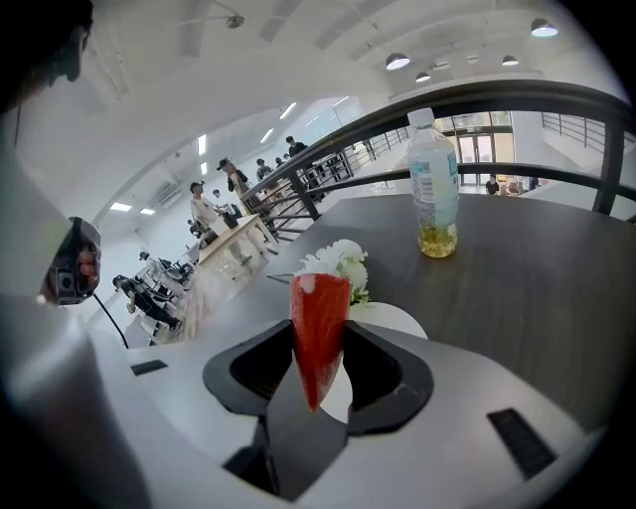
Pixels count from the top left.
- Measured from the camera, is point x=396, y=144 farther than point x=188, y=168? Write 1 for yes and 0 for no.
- 1
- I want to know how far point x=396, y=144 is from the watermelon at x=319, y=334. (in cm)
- 670.5 centimeters.
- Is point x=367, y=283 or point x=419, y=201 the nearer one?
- Point x=419, y=201.
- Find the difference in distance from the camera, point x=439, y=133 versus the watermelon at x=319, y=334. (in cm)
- 3.5 centimeters.
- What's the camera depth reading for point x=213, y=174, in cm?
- 485.6 centimeters.
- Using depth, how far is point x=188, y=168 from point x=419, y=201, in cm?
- 656.2 centimeters.
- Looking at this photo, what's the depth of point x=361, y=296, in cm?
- 21.9 centimeters.
